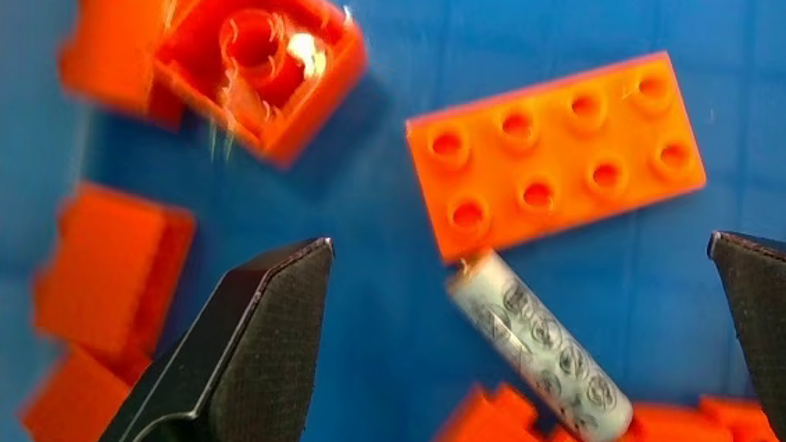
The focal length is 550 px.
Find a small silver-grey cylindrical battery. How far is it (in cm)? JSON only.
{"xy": [489, 292], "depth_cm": 11.3}
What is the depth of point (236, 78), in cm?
10.8
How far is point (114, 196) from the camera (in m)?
0.109
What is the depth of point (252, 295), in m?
0.073
